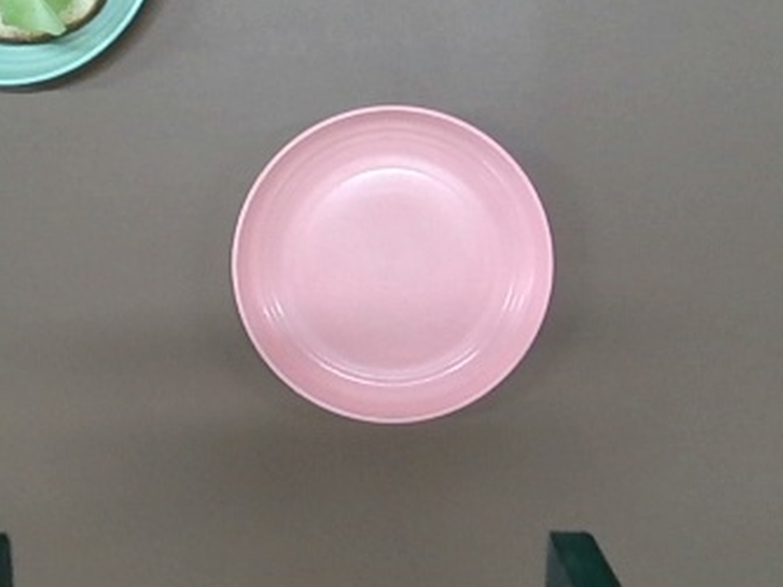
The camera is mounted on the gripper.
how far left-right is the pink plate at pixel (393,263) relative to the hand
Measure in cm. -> right by 4.5 cm
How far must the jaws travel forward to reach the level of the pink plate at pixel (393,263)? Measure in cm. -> about 42.1 cm
